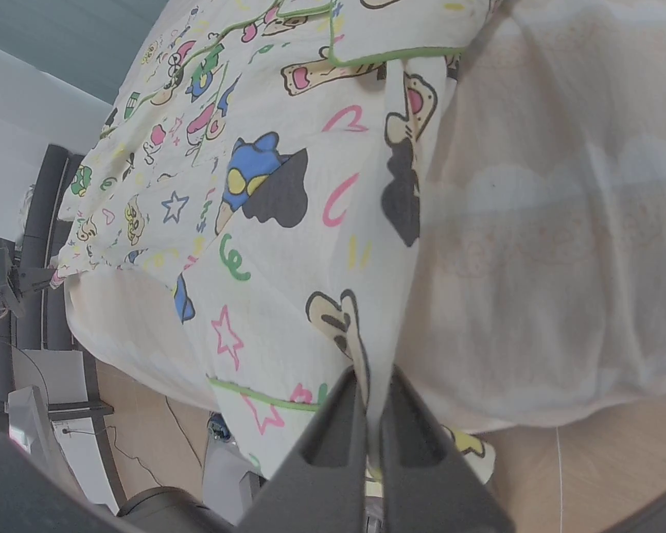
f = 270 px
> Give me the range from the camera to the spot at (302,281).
100 mm.
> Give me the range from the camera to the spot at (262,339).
108 mm.
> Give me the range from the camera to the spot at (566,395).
67 mm.
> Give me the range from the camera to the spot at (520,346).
74 mm.
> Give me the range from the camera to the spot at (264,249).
109 mm.
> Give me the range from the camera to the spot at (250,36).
153 mm.
